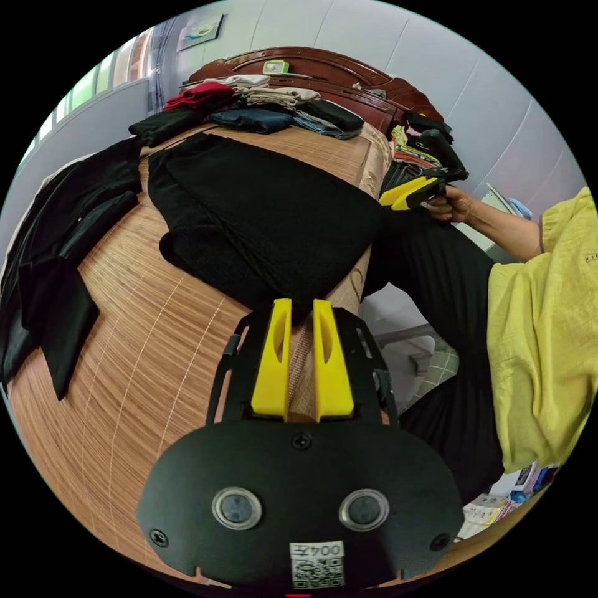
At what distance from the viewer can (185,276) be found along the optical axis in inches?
10.10

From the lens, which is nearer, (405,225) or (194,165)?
(194,165)

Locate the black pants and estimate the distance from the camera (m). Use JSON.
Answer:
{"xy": [268, 205], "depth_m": 0.304}

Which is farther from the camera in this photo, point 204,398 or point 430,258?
point 430,258

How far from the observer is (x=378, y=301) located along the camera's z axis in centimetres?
117.9

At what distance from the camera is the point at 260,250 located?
0.257 m

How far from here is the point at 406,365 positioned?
1.037 meters

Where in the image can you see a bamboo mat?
(137, 374)

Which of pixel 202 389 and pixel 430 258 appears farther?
pixel 430 258

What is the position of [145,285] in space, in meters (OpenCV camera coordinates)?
(-0.273, -0.034, 0.236)

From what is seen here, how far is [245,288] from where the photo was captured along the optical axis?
24.7cm

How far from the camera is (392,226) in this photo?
0.479m

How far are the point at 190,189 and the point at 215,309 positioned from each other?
0.299 m

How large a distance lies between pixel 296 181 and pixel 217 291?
30.2cm

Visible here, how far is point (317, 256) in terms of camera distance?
27.4 centimetres

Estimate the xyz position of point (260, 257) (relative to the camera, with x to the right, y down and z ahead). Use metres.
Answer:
(-0.061, -0.070, 0.253)

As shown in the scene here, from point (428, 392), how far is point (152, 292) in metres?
0.625

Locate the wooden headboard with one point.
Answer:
(349, 68)

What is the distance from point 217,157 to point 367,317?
1.115m

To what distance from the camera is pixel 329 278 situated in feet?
0.880
